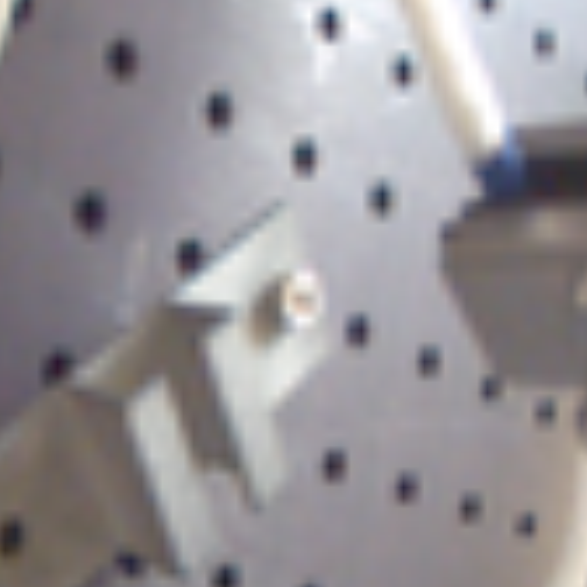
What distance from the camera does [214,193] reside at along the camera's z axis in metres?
0.233

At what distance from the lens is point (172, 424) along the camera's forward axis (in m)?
0.196

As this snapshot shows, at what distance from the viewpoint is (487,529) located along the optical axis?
291 millimetres

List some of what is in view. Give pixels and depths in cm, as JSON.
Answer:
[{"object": "narrow grey bracket", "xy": [151, 435], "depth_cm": 19.3}]

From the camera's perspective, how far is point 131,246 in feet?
0.724

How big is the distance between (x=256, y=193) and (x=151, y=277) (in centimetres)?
2.9

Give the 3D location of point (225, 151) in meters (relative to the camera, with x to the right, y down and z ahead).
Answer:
(-0.014, -0.023, 0.234)

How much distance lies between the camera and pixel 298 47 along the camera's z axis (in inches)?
9.64

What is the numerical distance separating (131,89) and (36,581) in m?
0.076

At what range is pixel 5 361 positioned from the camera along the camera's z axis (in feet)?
0.672

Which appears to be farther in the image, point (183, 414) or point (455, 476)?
point (455, 476)

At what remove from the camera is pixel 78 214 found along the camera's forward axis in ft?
0.729

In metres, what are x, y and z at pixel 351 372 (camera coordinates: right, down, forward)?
(0.013, 0.014, 0.258)

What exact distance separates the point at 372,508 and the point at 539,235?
0.147m

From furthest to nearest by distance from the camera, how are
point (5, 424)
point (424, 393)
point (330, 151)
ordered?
1. point (424, 393)
2. point (330, 151)
3. point (5, 424)

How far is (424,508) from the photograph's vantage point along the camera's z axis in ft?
0.903

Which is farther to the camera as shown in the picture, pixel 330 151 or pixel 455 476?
pixel 455 476

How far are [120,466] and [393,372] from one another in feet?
0.283
